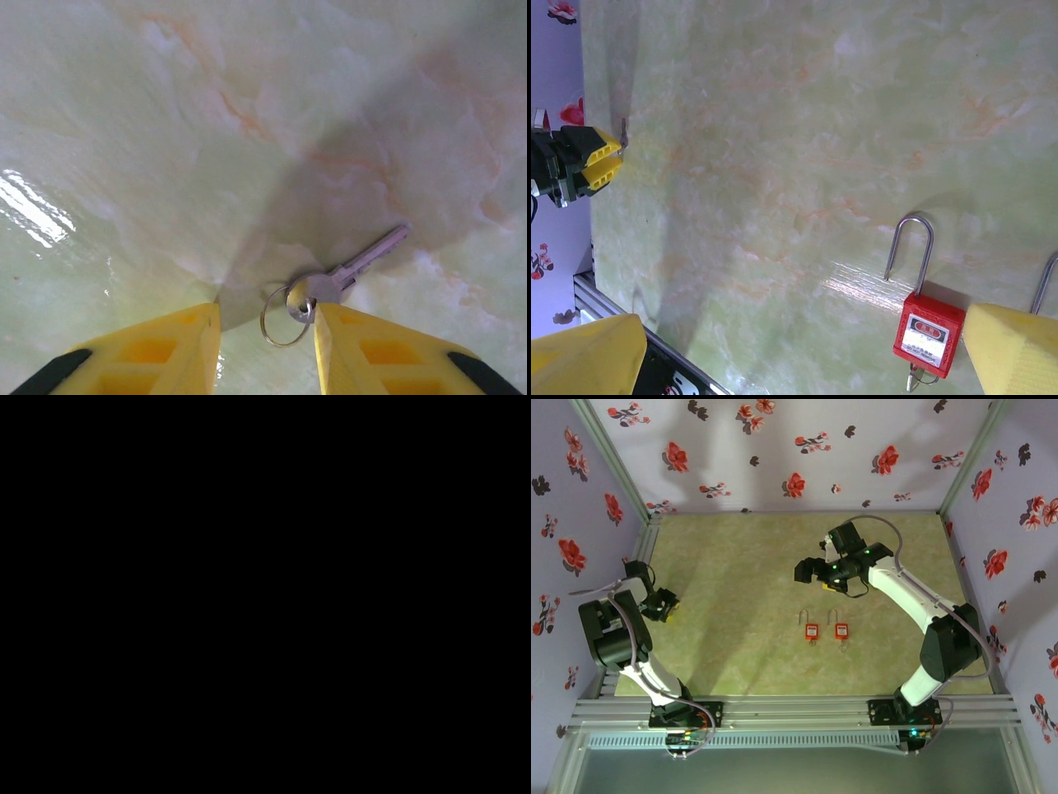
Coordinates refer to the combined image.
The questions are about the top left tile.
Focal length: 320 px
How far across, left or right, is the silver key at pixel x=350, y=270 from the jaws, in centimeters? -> 2.6 centimeters to the right.
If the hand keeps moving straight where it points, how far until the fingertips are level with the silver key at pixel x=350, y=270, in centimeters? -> 0.8 centimeters.
